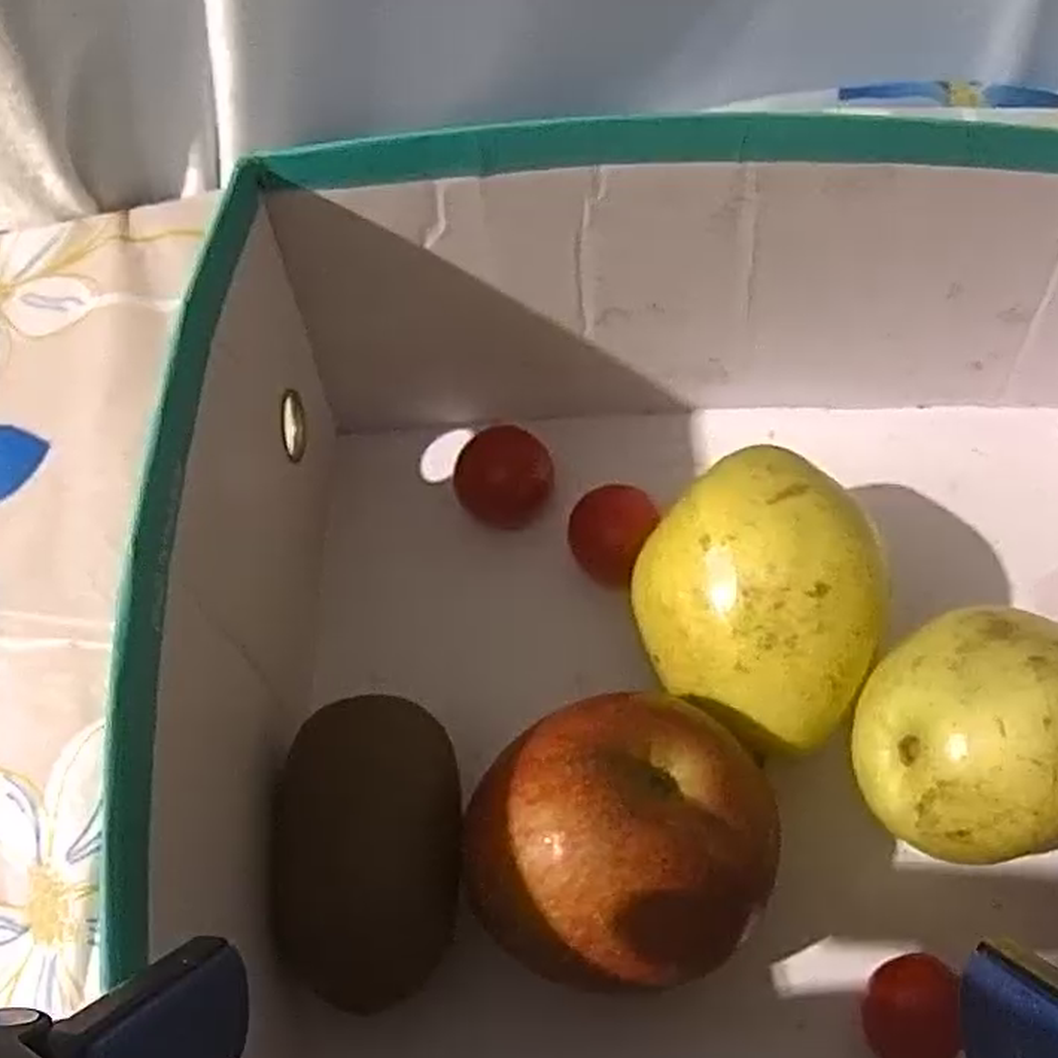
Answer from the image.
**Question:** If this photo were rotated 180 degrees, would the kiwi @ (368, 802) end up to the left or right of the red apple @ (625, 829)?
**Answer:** Right

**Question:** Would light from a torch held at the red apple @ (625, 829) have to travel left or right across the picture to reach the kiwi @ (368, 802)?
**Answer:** Left

